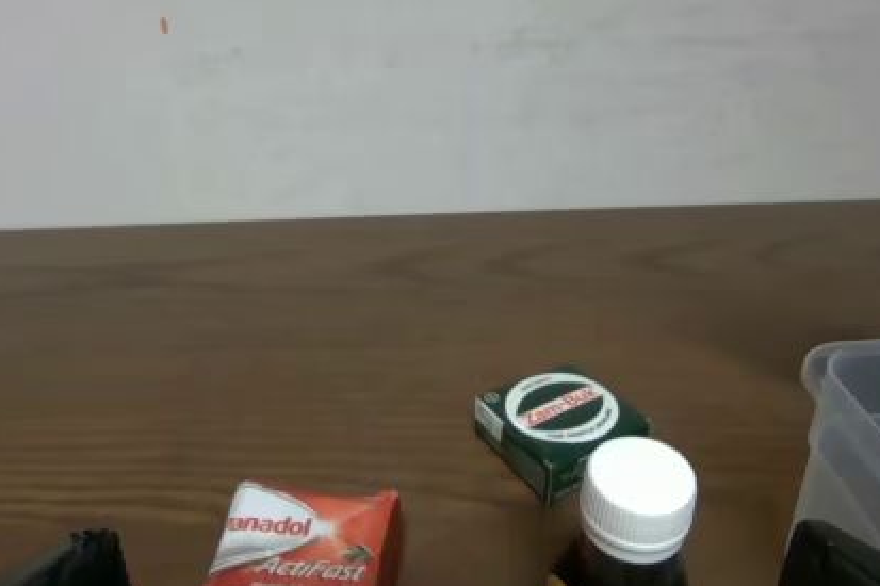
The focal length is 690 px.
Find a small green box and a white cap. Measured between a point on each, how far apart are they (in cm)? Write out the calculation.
Small green box: at (552, 414), depth ≈ 34.3 cm
White cap: at (638, 495), depth ≈ 18.1 cm
Offset in the image plane ≈ 0.5 cm
Depth offset = 34.3 - 18.1 = 16.2 cm
Distance = √(offset in the image plane² + depth offset²) = √(0.5² + 16.2²) = 16.2 cm
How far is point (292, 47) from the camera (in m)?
0.561
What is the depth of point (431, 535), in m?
0.315
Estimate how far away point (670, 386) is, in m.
0.401
